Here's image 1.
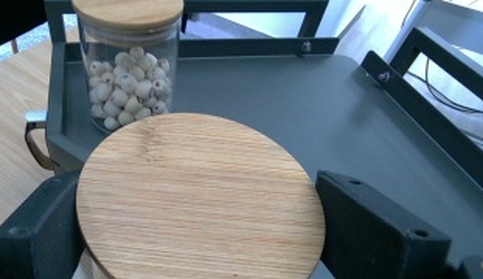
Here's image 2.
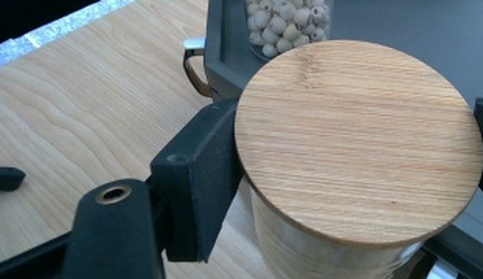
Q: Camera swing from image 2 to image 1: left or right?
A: right
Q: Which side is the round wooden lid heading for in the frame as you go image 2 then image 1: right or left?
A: left
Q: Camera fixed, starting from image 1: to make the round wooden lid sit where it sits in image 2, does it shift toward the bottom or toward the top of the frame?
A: toward the top
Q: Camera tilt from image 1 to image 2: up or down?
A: down
